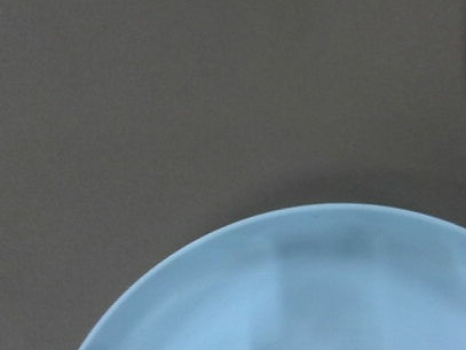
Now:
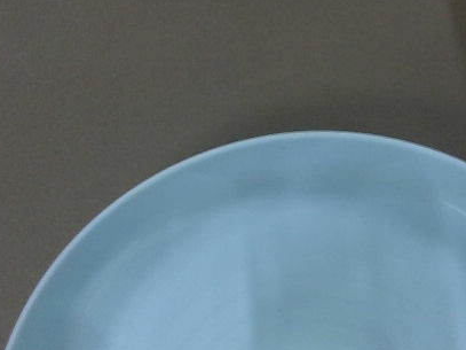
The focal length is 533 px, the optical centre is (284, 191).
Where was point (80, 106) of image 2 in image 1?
[128, 166]
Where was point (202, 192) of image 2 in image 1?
[239, 252]
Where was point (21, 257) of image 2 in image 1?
[66, 304]
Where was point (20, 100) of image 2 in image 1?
[72, 159]
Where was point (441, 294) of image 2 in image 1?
out of view
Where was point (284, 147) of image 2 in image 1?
[317, 216]
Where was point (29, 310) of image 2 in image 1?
out of view
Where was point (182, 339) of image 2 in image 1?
out of view
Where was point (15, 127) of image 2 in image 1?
[66, 184]
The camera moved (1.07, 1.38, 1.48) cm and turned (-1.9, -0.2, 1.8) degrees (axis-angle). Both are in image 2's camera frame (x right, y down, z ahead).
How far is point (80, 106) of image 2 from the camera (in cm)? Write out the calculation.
In image 1: (128, 166)
Lens distortion: small
With the camera's turn undone = (128, 166) rotated by (1.9, 0.2, -1.8) degrees = (129, 153)
Parallax in x = 129 - 80 = 49 px
Pixels from centre = 129 - 284 = -155 px
Depth = (focal length * move right - pixels from centre * move ahead) / parallax = (533 * 1.07 - (-155) * 1.48) / 49 = (570.31 - (-229.4)) / 49 = 799.71 / 49 = 16.3 cm
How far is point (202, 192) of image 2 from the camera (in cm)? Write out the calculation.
In image 1: (239, 252)
Lens distortion: small
With the camera's turn undone = (239, 252) rotated by (1.9, 0.2, -1.8) degrees = (243, 235)
Parallax in y = 235 - 192 = 43 px
Pixels from centre = 235 - 191 = 44 px
Depth = (focal length * move down - pixels from centre * move ahead) / parallax = (533 * 1.38 - 44 * 1.48) / 43 = (735.54 - 65.12) / 43 = 670.42 / 43 = 15.6 cm
